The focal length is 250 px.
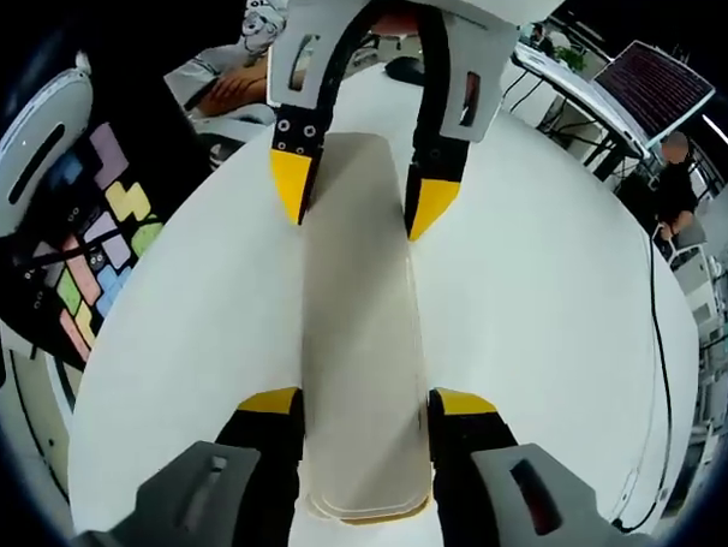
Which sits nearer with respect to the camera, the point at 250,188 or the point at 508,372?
the point at 508,372

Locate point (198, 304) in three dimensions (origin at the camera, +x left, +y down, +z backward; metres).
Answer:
(0.107, 0.020, -0.138)

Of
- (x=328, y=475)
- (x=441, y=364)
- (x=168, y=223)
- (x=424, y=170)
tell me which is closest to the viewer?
(x=328, y=475)

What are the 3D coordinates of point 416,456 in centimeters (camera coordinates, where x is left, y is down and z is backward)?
(-2.3, 8.2, -9.0)

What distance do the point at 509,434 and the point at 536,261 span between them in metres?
0.17

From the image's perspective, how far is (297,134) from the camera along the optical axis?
0.345 feet

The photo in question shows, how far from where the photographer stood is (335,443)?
0.09m

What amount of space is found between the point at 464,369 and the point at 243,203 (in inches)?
7.60

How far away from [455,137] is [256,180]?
15.3 centimetres

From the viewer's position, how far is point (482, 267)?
6.73 inches

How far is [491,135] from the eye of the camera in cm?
25.7

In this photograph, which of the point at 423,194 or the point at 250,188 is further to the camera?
the point at 250,188

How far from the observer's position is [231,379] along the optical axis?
12.3cm

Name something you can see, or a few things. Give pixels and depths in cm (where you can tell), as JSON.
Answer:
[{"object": "round white table", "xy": [552, 314], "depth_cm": 16.1}, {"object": "black cable", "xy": [658, 338]}, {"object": "seated person", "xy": [675, 182]}, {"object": "laptop", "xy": [654, 79]}, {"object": "long beige cutlery case", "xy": [359, 326], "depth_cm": 12.2}]

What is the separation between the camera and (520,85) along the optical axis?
102.9cm

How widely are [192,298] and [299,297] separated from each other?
0.245ft

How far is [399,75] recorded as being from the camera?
11.42 inches

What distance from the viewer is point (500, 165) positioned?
0.23m
